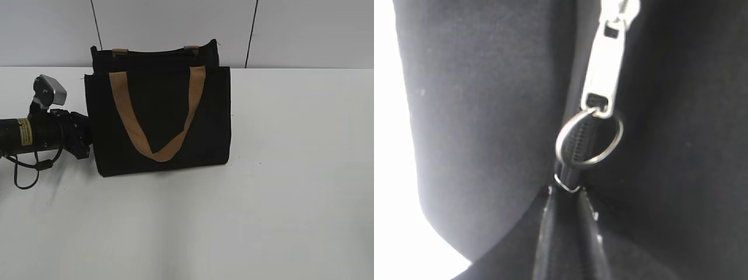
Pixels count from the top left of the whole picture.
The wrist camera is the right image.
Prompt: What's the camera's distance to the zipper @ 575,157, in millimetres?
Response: The zipper @ 575,157 sits about 108 millimetres away.

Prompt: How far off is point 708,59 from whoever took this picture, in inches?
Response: Somewhere near 3.9 inches.

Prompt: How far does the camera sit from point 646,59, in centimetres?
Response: Estimated at 10.6 centimetres.

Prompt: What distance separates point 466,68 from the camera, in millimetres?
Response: Roughly 129 millimetres.

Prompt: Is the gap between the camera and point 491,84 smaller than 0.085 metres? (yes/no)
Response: No

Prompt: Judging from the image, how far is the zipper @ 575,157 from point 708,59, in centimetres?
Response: Just about 5.8 centimetres.

